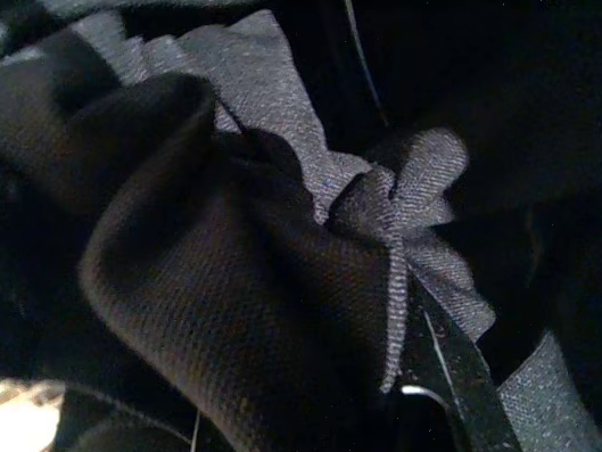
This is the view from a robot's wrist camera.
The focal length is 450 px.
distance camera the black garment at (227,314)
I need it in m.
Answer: 0.087
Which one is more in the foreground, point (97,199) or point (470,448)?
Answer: point (470,448)
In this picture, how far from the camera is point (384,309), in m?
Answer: 0.098
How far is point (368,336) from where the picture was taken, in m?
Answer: 0.097
